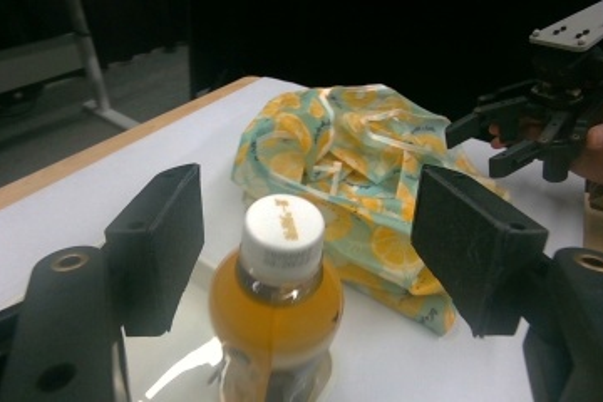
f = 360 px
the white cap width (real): 28 millimetres
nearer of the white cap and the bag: the white cap
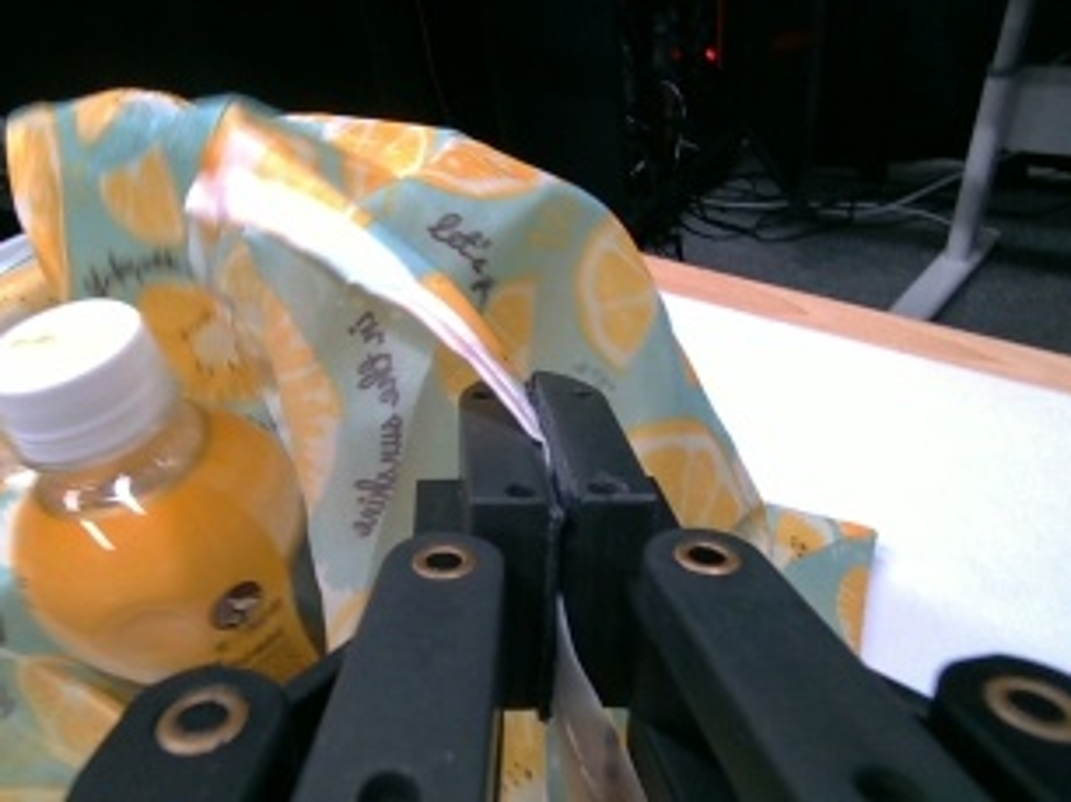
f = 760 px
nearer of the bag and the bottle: the bag
